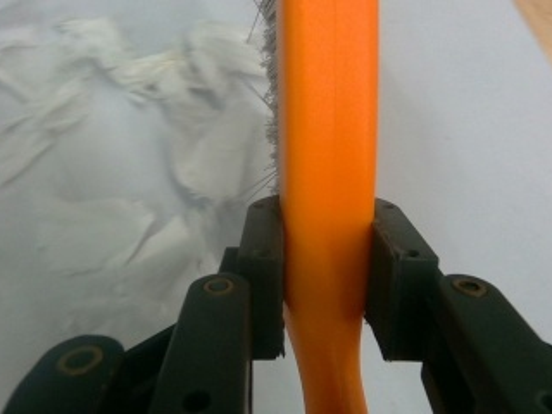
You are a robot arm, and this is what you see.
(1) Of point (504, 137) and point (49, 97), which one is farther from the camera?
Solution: Farther: point (504, 137)
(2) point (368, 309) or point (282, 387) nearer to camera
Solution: Point (368, 309), by the look of it.
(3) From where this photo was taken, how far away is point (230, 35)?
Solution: It's roughly 20.1 centimeters from the lens.
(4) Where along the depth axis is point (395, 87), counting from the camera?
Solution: Somewhere near 22.3 centimeters.
